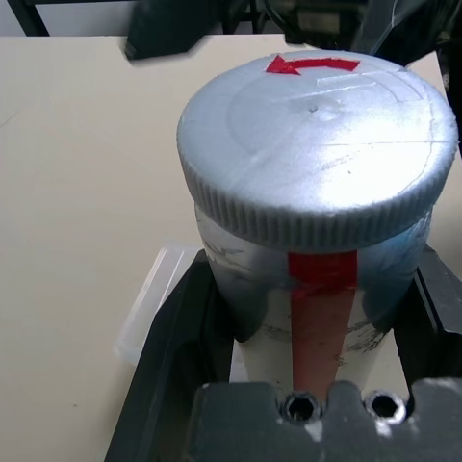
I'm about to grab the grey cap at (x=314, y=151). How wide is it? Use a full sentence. The physical width of the grey cap at (x=314, y=151) comes out to 49 mm.
